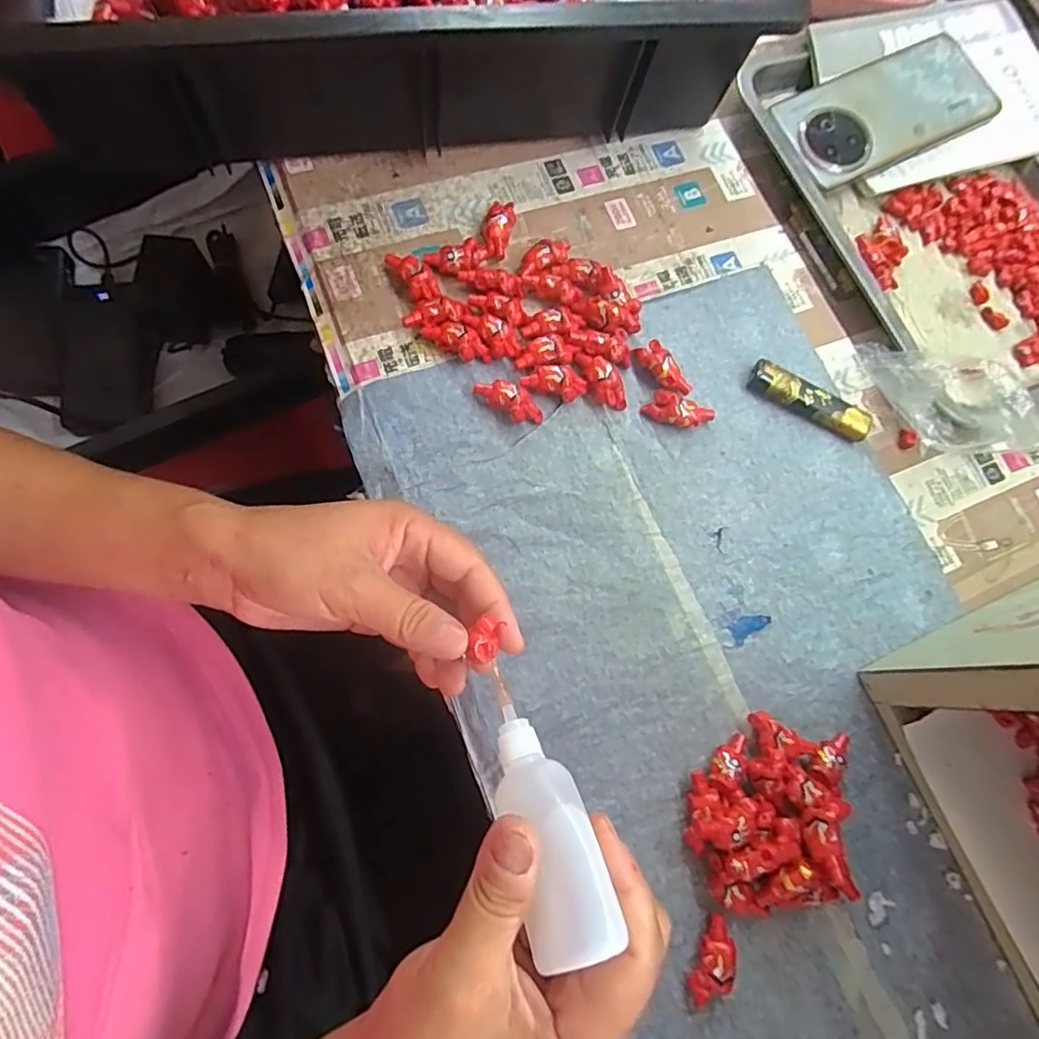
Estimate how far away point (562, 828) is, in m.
0.21
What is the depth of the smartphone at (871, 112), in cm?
43.2
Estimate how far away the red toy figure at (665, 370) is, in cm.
36.6
